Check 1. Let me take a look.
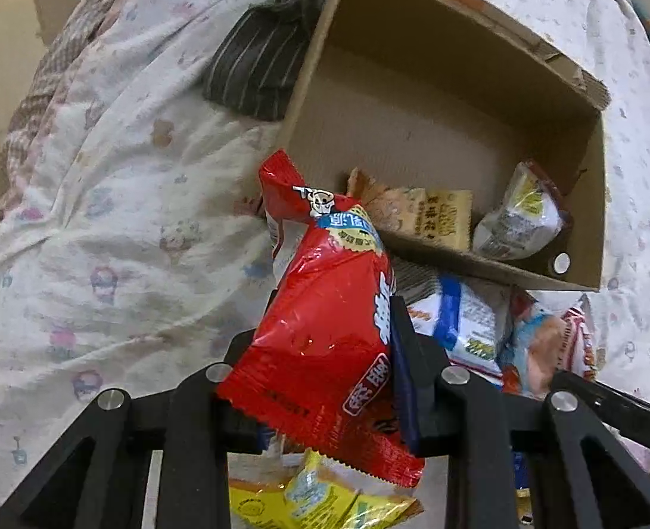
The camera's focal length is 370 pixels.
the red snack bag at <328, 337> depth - 3.2 inches
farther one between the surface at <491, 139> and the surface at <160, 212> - the surface at <491, 139>
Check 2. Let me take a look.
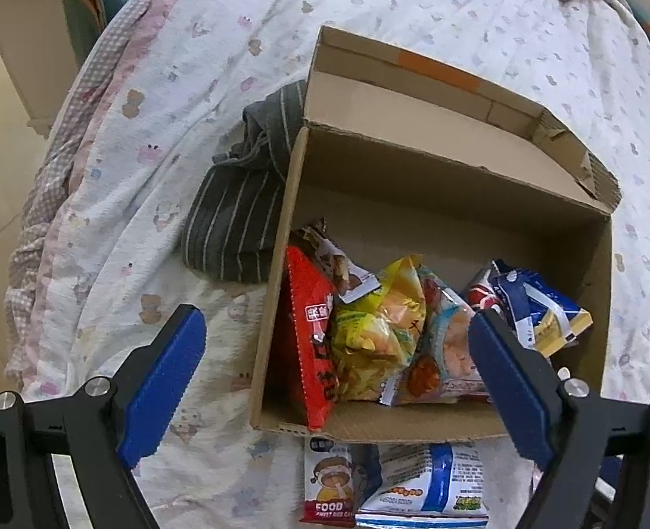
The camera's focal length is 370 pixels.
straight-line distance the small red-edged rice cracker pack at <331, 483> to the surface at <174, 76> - 15.2 inches
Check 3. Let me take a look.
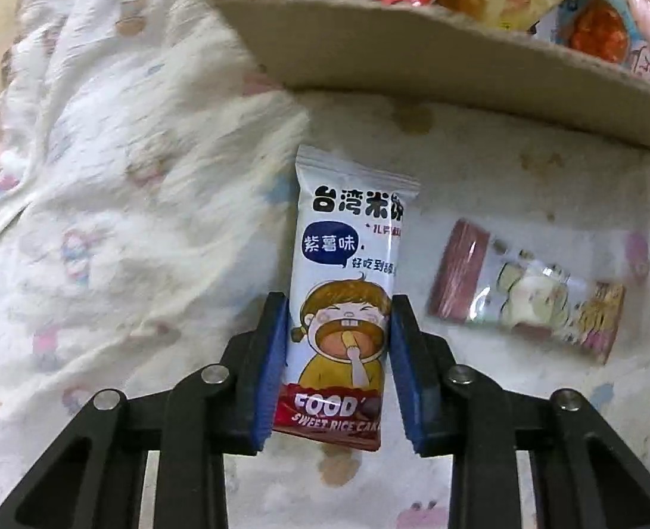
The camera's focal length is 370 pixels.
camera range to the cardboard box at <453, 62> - 3.0 inches
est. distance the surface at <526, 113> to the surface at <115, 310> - 7.2 inches
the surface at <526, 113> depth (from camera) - 4.5 inches
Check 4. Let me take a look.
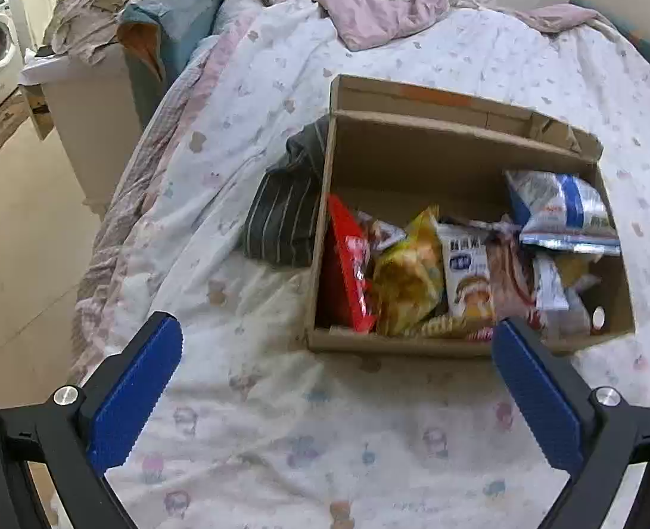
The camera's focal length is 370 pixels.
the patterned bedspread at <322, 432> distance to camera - 10.2 inches
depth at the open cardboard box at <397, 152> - 12.7 inches
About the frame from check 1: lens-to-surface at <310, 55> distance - 7.4 inches
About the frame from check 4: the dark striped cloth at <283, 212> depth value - 14.0 inches
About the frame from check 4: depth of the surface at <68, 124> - 26.7 inches
